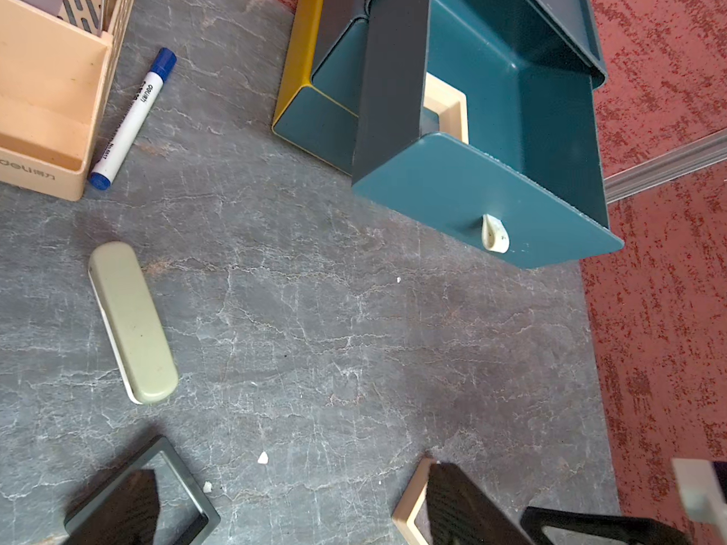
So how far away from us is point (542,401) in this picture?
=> roughly 58.8 centimeters
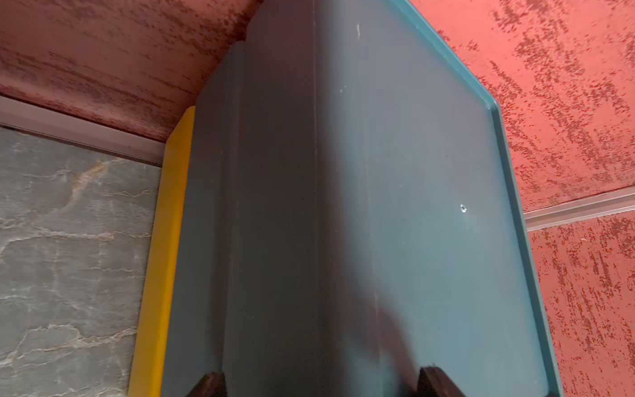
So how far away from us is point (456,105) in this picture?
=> roughly 17.9 centimeters
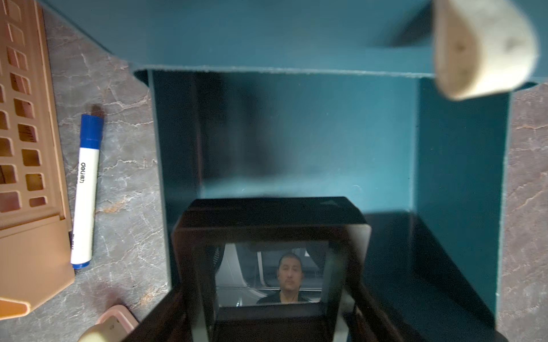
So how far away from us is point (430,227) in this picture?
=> roughly 15.5 centimeters
